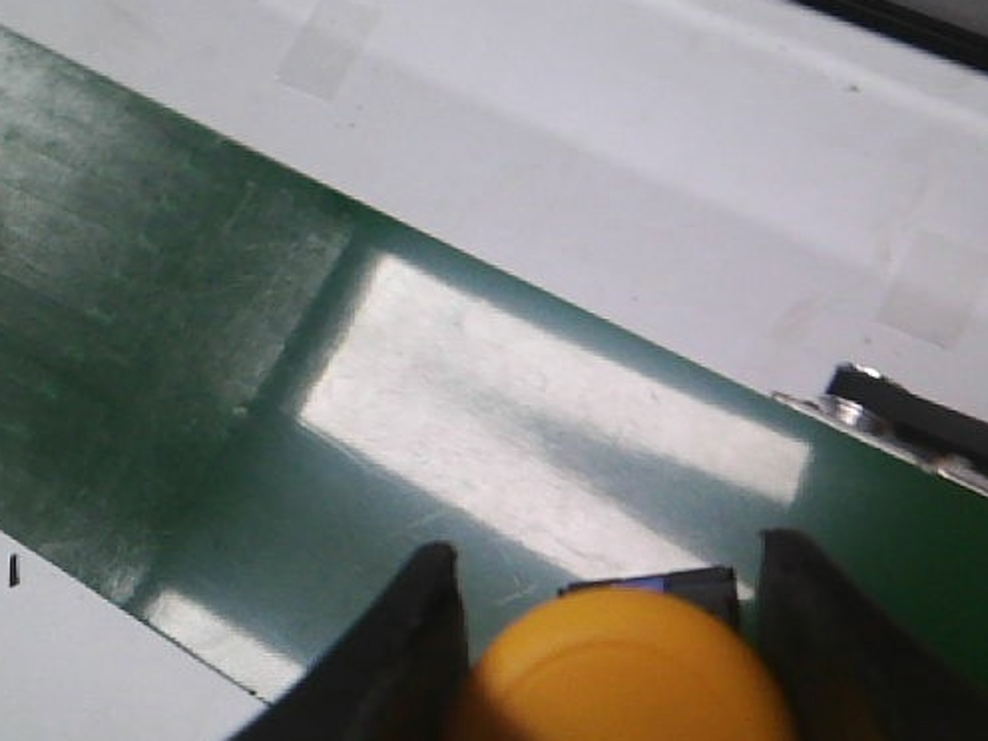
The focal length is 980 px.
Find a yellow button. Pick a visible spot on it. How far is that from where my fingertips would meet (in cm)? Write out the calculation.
Where the fingertips would meet: pixel (628, 616), depth ≈ 11.7 cm
Yellow button: pixel (620, 724), depth ≈ 9.4 cm
Forward = object depth − fingertip depth = 9.4 − 11.7 = -2.3 cm
Right of the fingertips ≈ -0.1 cm
Down from the fingertips ≈ 0.4 cm
Straight-line distance = √(forward² + right² + down²) = √((-2.3)² + (-0.1)² + 0.4²) = 2.3 cm
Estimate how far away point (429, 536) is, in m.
0.292
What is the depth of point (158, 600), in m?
0.299
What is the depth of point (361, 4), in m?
0.434
